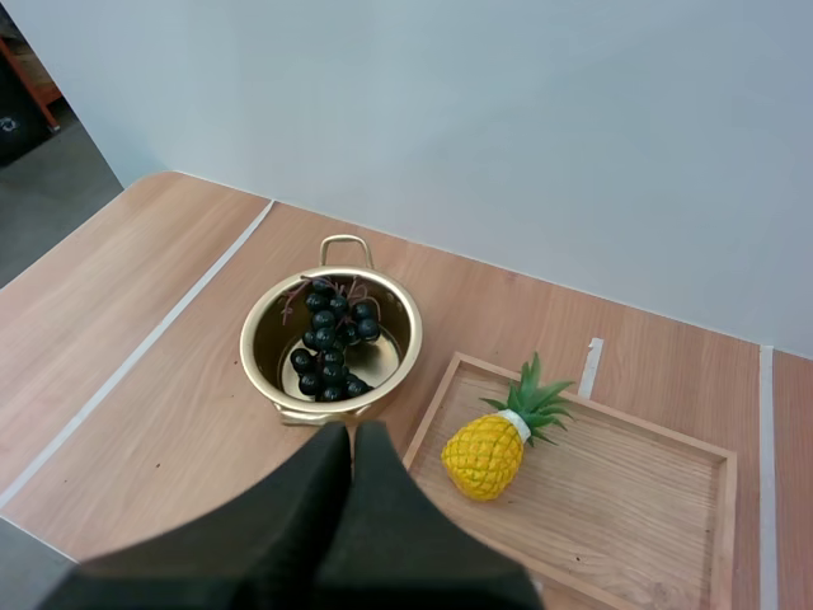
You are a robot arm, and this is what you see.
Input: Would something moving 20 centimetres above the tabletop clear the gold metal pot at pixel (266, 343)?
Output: yes
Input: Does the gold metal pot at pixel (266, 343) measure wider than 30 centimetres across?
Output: no
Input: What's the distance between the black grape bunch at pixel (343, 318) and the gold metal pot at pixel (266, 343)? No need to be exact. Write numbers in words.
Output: eight centimetres
